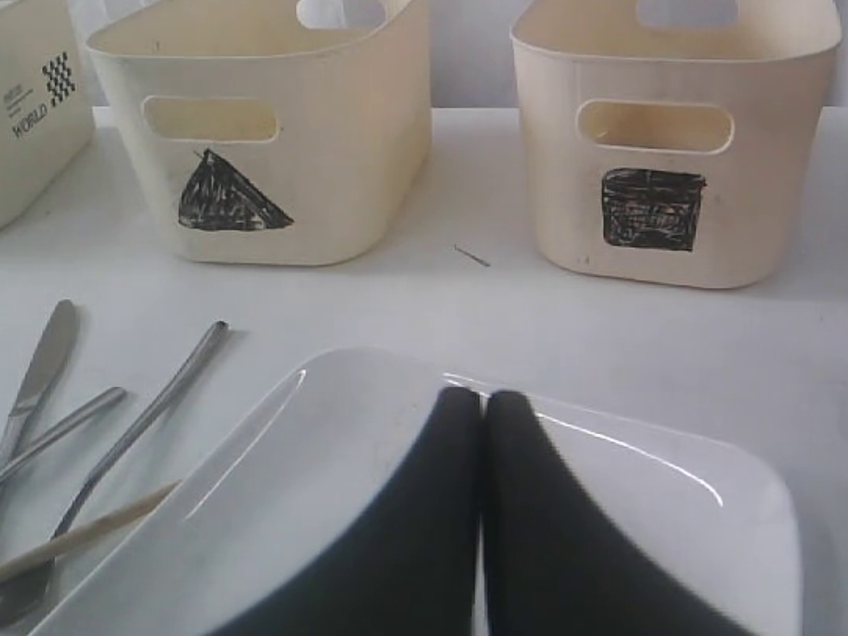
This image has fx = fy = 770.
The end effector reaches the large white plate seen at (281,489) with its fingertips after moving 8.2 centimetres to the left, 13.9 centimetres down and 16.8 centimetres forward.
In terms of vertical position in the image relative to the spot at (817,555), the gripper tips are further up.
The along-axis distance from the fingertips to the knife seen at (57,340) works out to 28.1 centimetres.
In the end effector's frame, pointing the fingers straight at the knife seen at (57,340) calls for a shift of 22.8 centimetres to the left and 12.7 centimetres down.
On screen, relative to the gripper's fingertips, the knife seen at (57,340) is higher.
